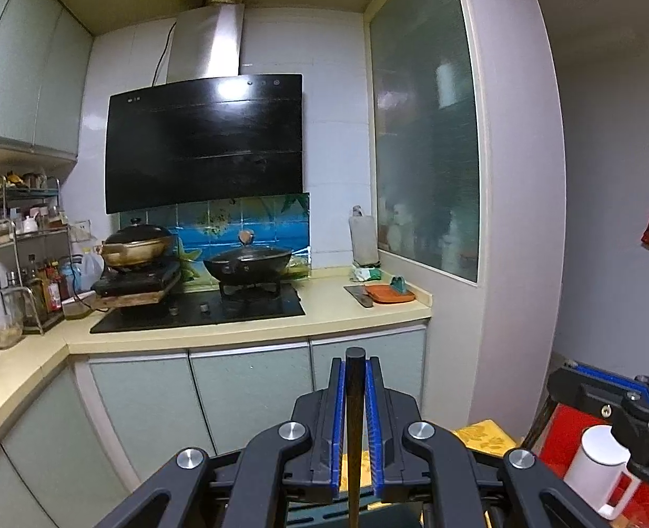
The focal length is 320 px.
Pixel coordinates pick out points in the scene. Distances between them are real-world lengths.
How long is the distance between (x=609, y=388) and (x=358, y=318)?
861 millimetres

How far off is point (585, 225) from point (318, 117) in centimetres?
171.1

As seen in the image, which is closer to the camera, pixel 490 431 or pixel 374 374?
pixel 374 374

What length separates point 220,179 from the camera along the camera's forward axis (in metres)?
1.21

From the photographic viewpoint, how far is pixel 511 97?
64.2 centimetres

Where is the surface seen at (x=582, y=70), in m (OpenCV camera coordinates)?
(1.596, -1.303, 1.296)

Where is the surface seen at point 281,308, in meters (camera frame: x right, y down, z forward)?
(-0.142, 0.144, 1.043)

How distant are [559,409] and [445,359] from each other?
38.7cm

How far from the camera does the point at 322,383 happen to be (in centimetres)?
96.0

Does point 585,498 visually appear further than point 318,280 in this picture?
No

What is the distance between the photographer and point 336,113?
1.38 meters

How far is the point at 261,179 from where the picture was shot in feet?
4.09

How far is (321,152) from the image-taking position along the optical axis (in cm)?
139.8

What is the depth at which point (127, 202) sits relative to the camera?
1.14 metres

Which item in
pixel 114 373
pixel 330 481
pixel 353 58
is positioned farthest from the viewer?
pixel 353 58

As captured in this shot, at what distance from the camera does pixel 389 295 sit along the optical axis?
1067mm

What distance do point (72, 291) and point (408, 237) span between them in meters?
1.38

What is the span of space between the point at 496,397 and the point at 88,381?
4.192 ft

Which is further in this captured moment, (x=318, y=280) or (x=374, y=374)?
(x=318, y=280)

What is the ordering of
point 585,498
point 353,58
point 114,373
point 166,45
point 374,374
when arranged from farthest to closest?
point 353,58 > point 166,45 > point 114,373 > point 585,498 > point 374,374

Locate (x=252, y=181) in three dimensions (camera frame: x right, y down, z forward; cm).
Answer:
(-28.6, -32.9, 124.0)

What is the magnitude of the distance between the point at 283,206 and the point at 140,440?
1.10m

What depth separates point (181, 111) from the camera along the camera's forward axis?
1120mm
